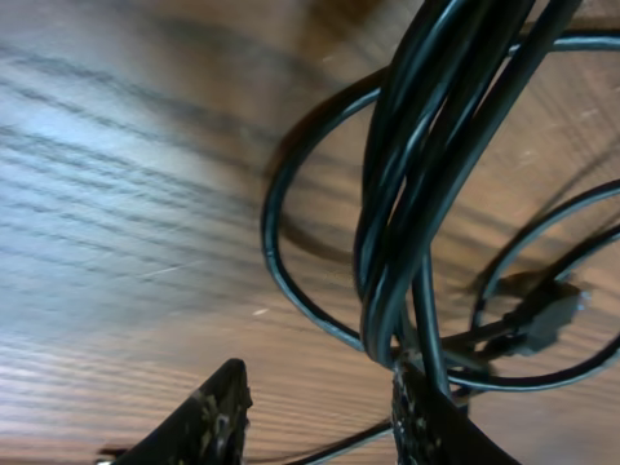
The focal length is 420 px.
Question: Depth reading at the point at (616, 417)? In inches, please. A rough figure will do. Just the number.
Answer: 12

Question: Tell me the distance from the viewpoint to the point at (215, 196). In inches, please. A rough figure will do. Just the number.
Answer: 4

Question: Is the point at (178, 348) in front of the point at (78, 211), as seen from the camera? Reply YES or NO.
Answer: NO

Question: Does the camera see the point at (260, 235) at a greater distance than the point at (76, 184)? Reply YES or NO.
Answer: YES

Question: How far apart, point to point, are the point at (616, 417) and the point at (76, 184)? In inches, please. A rough figure will do. Just the number.
Answer: 16

Question: Is the point at (182, 315) more than 3 inches from where the picture was taken? Reply YES or NO.
Answer: YES

